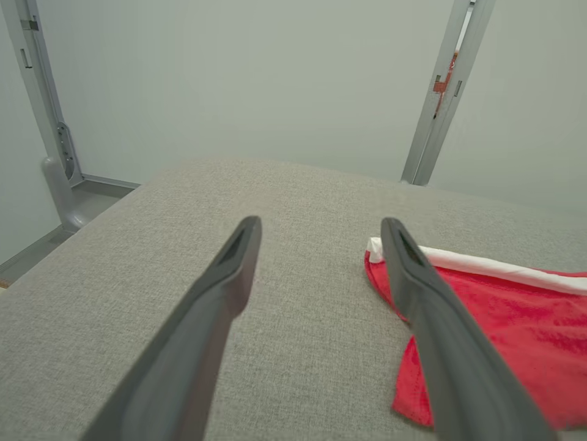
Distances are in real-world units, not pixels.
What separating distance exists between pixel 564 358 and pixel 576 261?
20.1 cm

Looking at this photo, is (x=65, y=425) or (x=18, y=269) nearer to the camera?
(x=65, y=425)

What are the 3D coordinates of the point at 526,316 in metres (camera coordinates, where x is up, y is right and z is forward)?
(-0.077, 0.186, 0.225)

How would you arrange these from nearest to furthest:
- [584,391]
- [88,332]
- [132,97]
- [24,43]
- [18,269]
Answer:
[584,391] < [88,332] < [24,43] < [18,269] < [132,97]

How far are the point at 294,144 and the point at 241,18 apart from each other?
306mm

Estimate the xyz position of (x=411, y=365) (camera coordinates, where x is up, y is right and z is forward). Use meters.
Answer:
(-0.100, 0.082, 0.202)

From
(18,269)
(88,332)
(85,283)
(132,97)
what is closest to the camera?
(88,332)

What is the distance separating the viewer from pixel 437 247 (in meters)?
0.313

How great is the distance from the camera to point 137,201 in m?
0.374

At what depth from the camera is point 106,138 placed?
2.923 ft

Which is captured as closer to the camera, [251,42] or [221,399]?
[221,399]

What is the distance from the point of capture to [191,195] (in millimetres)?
380

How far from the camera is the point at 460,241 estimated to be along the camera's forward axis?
32.8cm

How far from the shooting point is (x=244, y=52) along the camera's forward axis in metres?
0.687

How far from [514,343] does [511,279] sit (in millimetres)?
66

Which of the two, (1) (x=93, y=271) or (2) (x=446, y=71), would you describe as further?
(2) (x=446, y=71)

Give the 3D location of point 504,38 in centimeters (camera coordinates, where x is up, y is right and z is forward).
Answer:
(37.2, 43.0, 55.9)

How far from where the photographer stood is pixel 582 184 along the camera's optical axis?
667 mm

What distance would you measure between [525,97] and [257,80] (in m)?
0.609

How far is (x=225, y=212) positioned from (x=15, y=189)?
1.839ft

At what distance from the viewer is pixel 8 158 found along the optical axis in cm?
58.7

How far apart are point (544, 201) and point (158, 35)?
103.8 cm

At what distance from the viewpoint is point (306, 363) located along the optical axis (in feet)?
0.683
